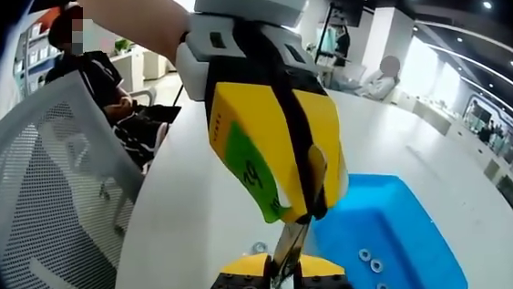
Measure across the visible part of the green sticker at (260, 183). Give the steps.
Real size ≈ 3.2 cm
Opposite edges: (227, 137), (282, 214)
Apparent size = sqrt((282 - 227)^2 + (214 - 137)^2) = 95 px
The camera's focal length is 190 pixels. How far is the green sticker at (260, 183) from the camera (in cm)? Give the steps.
Depth = focal length * real size / apparent size = 190 * 3.2 / 95 = 6.4 cm
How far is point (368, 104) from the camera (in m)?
0.750
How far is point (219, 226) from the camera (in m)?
0.171
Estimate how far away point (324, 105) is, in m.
0.077
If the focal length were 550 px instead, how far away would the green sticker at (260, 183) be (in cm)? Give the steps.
Depth = focal length * real size / apparent size = 550 * 3.2 / 95 = 18.5 cm
